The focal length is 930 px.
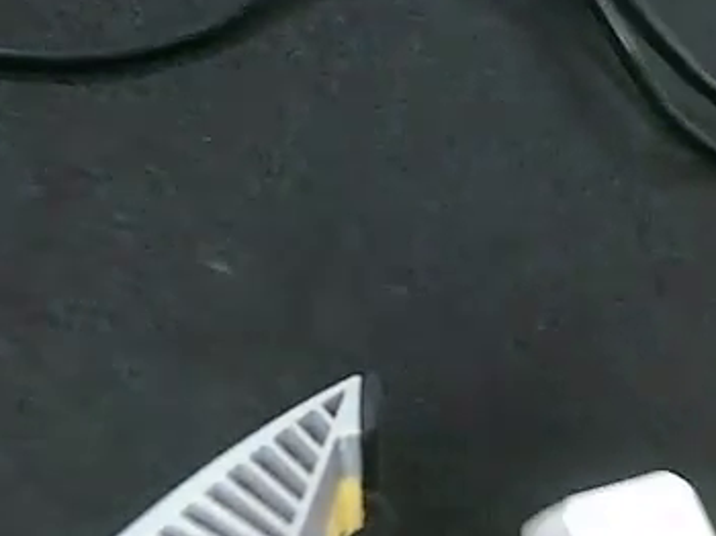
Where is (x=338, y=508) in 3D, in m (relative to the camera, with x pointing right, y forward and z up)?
(-0.002, 0.119, -0.031)

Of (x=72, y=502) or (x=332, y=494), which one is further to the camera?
(x=72, y=502)

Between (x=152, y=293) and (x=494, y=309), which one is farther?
(x=494, y=309)

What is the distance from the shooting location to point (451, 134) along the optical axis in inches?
9.51

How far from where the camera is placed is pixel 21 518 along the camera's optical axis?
163 millimetres

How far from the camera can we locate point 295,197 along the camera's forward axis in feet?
0.71

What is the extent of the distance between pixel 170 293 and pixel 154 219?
0.02 m

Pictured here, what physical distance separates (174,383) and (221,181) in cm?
5.0

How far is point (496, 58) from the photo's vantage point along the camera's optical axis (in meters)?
0.26

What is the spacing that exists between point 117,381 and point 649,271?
0.456 ft

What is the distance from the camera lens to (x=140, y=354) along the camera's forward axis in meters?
0.18

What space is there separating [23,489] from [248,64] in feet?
0.37

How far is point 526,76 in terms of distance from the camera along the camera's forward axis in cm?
26.2

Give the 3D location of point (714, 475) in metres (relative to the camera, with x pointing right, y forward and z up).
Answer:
(0.085, 0.216, -0.049)

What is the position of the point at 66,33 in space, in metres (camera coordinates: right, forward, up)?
(-0.066, 0.216, 0.053)

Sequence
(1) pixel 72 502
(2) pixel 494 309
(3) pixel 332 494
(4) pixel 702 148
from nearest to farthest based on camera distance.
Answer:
(3) pixel 332 494
(1) pixel 72 502
(2) pixel 494 309
(4) pixel 702 148

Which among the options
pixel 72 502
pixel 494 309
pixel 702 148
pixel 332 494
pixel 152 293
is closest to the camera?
pixel 332 494

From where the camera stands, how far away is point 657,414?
0.720 feet

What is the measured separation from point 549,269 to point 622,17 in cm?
9.3

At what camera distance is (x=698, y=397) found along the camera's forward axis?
0.742 ft

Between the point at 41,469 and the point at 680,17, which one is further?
the point at 680,17

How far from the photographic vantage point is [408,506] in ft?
0.61

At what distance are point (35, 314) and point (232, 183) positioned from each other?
52 mm
